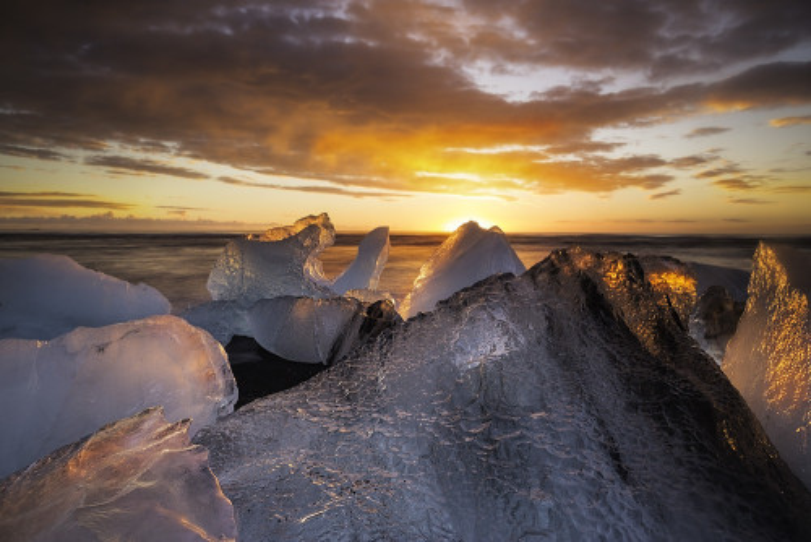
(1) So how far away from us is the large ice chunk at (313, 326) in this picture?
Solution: Approx. 239.2cm.
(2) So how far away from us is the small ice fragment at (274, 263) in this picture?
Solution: Approx. 309.4cm.
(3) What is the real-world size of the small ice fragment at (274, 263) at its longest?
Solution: Approx. 75.7cm.
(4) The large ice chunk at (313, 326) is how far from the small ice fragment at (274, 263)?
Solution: Approx. 82.4cm.
